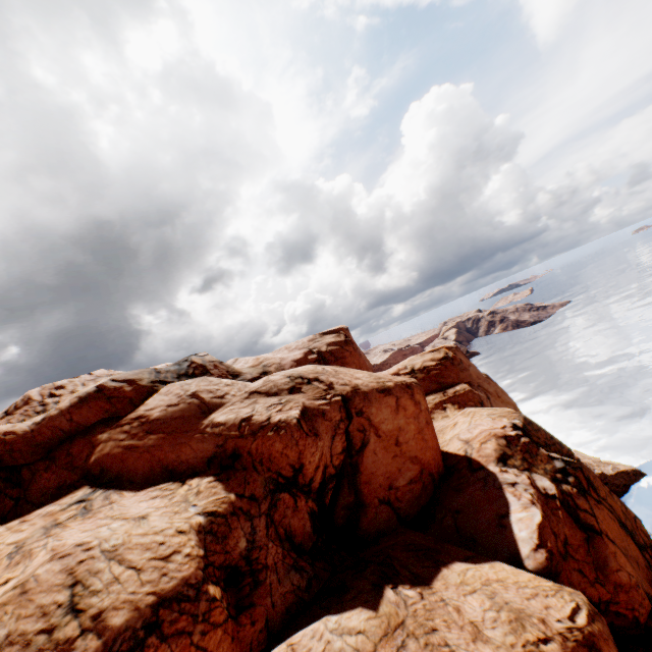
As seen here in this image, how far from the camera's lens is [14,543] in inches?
546

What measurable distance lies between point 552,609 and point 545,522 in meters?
5.45

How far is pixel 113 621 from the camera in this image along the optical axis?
30.9 feet

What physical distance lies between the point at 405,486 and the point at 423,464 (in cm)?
216

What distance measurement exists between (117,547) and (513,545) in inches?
741

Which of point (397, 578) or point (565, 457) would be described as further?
point (565, 457)

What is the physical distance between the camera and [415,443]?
78.8ft

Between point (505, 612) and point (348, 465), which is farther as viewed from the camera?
point (348, 465)

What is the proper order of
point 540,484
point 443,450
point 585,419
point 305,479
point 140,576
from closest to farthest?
1. point 140,576
2. point 305,479
3. point 540,484
4. point 443,450
5. point 585,419

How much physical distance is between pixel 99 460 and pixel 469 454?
80.6ft

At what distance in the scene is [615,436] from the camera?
4312cm

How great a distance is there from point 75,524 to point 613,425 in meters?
60.1

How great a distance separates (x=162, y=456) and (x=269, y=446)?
6175 mm

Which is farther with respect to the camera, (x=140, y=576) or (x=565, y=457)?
(x=565, y=457)

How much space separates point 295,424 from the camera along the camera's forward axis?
1933 cm

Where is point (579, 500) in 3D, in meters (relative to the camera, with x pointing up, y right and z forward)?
(-10.82, 15.68, 20.19)

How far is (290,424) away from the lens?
19188 millimetres

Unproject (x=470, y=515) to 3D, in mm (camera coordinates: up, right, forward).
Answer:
(-12121, 9196, 20797)

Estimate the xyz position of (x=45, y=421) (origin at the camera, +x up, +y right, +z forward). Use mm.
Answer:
(-5912, -17421, 20234)

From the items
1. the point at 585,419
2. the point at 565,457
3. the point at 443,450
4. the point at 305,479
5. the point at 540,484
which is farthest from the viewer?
the point at 585,419

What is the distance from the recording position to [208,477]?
17.4 metres

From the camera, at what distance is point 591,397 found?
181ft

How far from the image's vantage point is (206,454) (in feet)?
61.4
